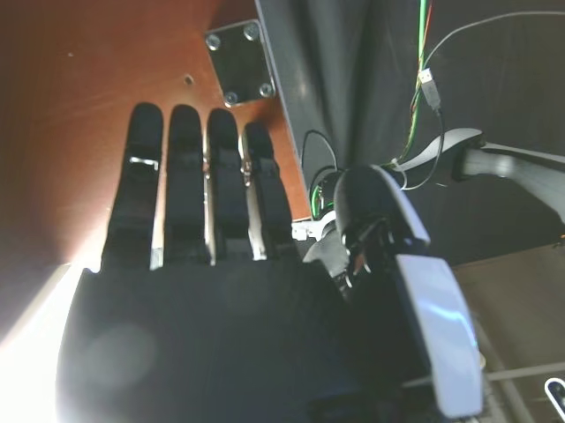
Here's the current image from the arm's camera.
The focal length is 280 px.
In this photo, of the surface at (536, 225) and the surface at (478, 68), the one closer to the camera is the surface at (478, 68).
The distance from the camera to the surface at (499, 397) is 143.9 cm.
The surface at (532, 230) has a depth from the camera of 95.6 cm.
The z-distance from the camera to the surface at (302, 66) is 68.5 cm.
The surface at (375, 100) appears at a camera distance of 71.9 cm.
The image puts the surface at (385, 70) at a depth of 68.0 cm.
